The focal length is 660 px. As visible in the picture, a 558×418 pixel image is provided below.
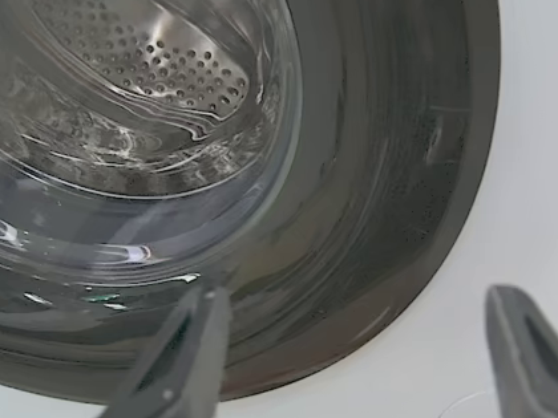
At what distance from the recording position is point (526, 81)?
0.348 meters

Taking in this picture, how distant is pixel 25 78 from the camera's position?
465 millimetres

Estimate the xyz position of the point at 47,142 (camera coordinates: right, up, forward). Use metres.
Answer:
(-0.165, 0.047, 0.491)

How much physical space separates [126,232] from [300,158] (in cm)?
16.5

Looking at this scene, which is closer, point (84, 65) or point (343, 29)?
point (343, 29)

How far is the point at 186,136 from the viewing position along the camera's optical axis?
47.0 centimetres

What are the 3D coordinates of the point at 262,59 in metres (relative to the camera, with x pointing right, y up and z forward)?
(-0.010, 0.089, 0.402)

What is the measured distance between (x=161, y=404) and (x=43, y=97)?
422 mm

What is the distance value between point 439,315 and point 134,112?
25.6 cm

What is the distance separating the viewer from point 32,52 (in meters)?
0.453

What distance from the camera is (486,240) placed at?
16.28 inches

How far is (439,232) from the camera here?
0.358 meters

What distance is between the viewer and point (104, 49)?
0.447 m

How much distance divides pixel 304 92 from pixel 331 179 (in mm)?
51

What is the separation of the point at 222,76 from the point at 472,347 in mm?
264

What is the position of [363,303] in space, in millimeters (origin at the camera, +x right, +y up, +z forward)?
(52, -59, 406)

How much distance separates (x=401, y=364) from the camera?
0.496 metres

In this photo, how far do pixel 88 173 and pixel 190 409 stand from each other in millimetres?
426

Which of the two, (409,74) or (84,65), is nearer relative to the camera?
(409,74)

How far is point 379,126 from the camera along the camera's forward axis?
342 millimetres
